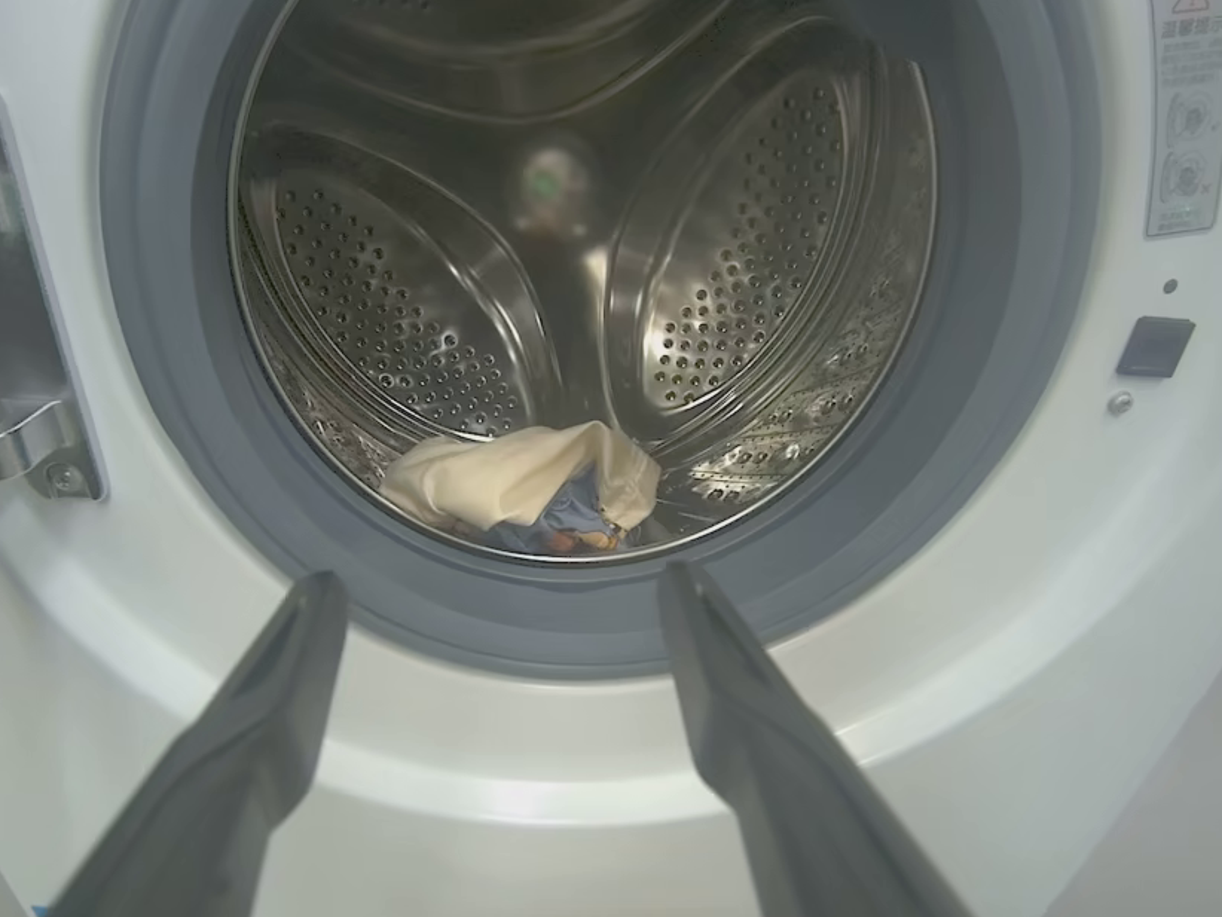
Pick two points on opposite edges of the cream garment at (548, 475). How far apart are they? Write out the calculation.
True size ≈ 15.9 cm
Edge pixels: (384, 477), (657, 474)
Size in pixels = √((657 − 384)² + (477 − 474)²) = 273 px
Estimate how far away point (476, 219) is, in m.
0.572
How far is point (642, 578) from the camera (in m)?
0.378
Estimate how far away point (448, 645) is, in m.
0.326
